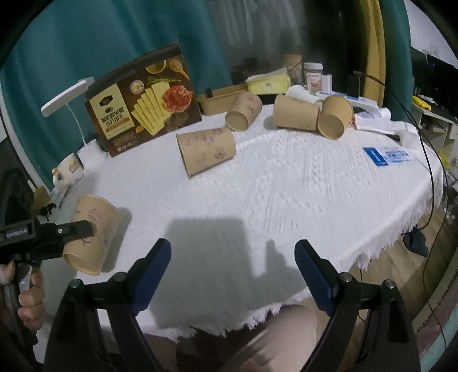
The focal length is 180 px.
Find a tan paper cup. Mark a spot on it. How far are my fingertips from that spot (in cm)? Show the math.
Where the fingertips would meet: pixel (233, 239), depth: about 12.9 cm
Tan paper cup: pixel (204, 149), depth: about 24.9 cm
Forward = object depth - fingertip depth = 24.9 - 12.9 = 12.0 cm
Right of the fingertips: about -4.1 cm
Down from the fingertips: about -9.8 cm
Distance = sqrt(forward^2 + right^2 + down^2) = sqrt(12.0^2 + (-4.1)^2 + (-9.8)^2) = 16.0 cm
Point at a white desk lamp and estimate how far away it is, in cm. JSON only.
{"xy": [91, 154], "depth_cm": 46.6}
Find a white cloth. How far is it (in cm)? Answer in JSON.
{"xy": [232, 222], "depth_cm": 20.2}
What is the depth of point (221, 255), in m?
0.174
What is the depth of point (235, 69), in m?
0.593
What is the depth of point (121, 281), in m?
0.062
